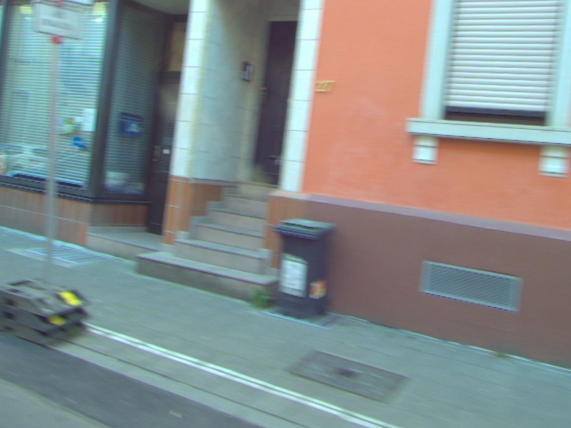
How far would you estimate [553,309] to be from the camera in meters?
4.78

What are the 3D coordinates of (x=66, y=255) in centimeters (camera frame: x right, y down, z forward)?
(-283, 51, 745)

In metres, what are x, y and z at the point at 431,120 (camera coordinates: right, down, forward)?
(1.43, -0.88, 5.36)

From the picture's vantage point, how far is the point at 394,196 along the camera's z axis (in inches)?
223

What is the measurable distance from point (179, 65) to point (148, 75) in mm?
472

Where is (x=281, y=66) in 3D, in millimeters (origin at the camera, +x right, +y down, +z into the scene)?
(-55, -1959, 7646)

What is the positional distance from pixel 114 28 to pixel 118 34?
0.12 metres

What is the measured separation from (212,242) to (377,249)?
2.25 metres

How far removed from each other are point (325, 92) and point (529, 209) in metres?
2.40

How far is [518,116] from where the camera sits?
202 inches

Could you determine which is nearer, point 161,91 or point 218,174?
point 218,174

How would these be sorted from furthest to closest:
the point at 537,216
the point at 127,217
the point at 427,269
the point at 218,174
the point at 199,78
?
the point at 127,217
the point at 218,174
the point at 199,78
the point at 427,269
the point at 537,216

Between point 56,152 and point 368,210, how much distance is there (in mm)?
5034

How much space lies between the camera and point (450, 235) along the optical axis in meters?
5.26

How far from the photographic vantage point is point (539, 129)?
4.87m

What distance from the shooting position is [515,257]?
196 inches

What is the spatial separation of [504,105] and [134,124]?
5.20 metres

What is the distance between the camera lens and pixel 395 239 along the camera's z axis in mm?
5534

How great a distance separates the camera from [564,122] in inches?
191

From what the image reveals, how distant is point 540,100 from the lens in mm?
5068

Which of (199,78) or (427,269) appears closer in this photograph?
(427,269)

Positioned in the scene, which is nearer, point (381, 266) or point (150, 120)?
point (381, 266)

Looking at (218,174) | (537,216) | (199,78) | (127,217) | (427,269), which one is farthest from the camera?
(127,217)
